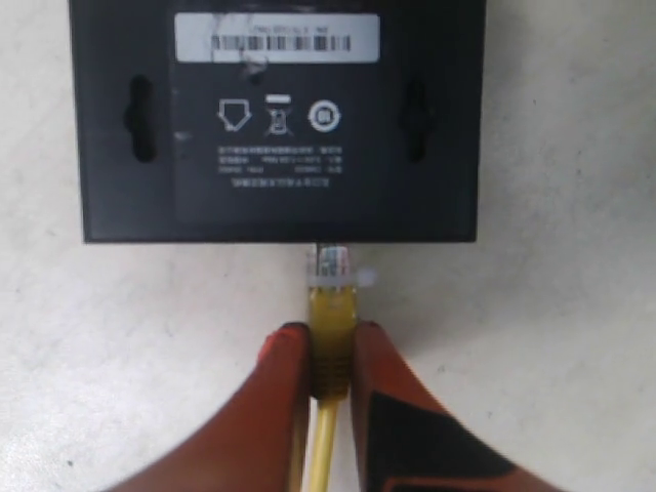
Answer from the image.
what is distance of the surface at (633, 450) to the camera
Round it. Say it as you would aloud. six inches
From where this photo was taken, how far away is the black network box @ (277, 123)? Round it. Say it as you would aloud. four inches
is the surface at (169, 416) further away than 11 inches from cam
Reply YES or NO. NO
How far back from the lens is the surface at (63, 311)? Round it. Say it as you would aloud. five inches
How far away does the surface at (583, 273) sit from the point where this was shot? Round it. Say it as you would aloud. five inches
